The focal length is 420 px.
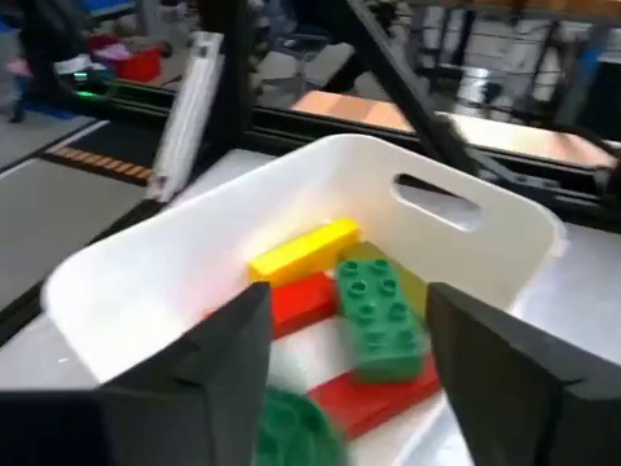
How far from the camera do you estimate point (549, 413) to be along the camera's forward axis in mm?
61

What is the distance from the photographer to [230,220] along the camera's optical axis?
0.24m

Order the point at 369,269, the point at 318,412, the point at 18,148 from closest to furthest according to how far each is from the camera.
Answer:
the point at 318,412
the point at 369,269
the point at 18,148

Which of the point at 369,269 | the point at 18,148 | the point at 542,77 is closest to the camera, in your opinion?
the point at 369,269

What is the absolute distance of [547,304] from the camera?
27.1 cm

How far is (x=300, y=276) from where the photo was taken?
258 mm

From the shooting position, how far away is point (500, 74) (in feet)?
8.65

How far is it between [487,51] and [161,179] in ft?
9.41

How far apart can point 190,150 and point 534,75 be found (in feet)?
9.15

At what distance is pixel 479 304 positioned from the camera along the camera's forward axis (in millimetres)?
90

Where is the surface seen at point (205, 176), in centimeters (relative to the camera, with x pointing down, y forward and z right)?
(-5.0, 37.1, -9.3)

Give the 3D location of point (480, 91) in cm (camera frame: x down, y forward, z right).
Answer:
(-90.0, 267.5, 108.0)

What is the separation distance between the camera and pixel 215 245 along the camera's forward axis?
0.765 ft

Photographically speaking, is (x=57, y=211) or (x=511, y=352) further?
(x=57, y=211)

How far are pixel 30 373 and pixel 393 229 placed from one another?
0.22 metres

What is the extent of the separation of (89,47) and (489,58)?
274.3 cm

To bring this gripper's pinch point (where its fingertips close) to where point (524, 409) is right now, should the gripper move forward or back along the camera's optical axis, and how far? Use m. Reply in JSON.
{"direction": "back", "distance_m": 0.042}

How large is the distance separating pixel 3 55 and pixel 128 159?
0.94 m

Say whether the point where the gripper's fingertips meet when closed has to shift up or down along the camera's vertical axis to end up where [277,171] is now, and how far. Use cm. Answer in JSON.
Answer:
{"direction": "up", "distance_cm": 5.4}

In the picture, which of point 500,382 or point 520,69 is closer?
point 500,382

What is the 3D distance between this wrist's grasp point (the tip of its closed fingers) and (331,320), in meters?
0.14

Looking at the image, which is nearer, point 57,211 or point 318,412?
point 318,412

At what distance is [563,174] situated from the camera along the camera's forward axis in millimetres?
368

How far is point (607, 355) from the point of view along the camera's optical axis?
0.790ft

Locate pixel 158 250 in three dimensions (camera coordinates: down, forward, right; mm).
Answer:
(9, 206, -75)

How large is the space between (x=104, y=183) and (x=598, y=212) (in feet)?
6.23

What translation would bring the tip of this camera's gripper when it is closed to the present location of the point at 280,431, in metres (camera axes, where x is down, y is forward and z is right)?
(0.064, 0.066, -0.022)
